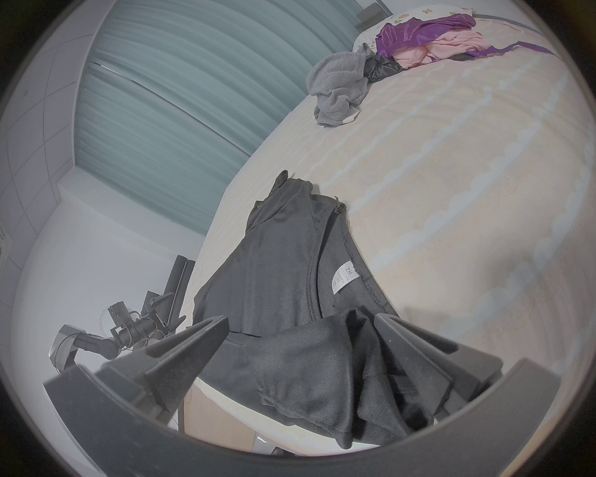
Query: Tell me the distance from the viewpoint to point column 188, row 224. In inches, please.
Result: 88.3 inches
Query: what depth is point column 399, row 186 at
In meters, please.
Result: 0.148 meters
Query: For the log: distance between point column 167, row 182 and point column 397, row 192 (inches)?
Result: 93.7 inches
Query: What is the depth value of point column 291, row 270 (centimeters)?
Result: 20.9 centimeters
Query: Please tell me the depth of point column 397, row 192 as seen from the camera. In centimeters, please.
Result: 14.7 centimeters
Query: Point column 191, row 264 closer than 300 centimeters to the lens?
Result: yes
